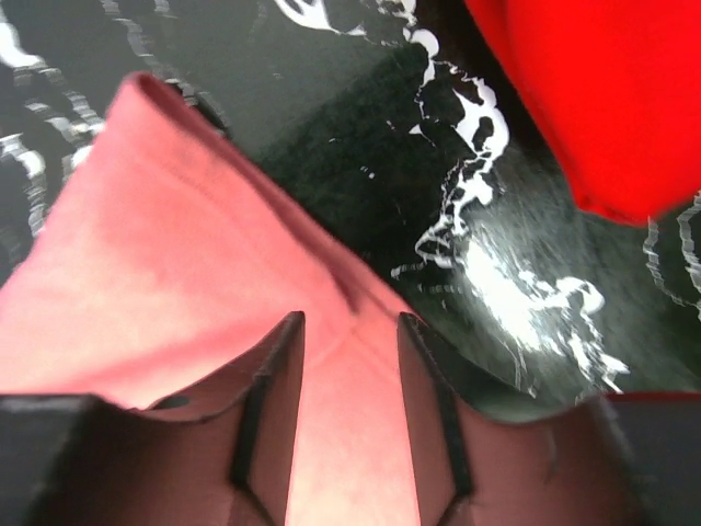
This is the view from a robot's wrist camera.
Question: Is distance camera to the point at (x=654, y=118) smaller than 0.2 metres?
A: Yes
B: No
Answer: A

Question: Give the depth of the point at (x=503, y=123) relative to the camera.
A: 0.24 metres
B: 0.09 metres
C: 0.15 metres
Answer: C

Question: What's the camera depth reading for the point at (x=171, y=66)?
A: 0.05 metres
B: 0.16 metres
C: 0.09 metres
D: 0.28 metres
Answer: B

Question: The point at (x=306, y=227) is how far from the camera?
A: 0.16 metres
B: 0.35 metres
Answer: A

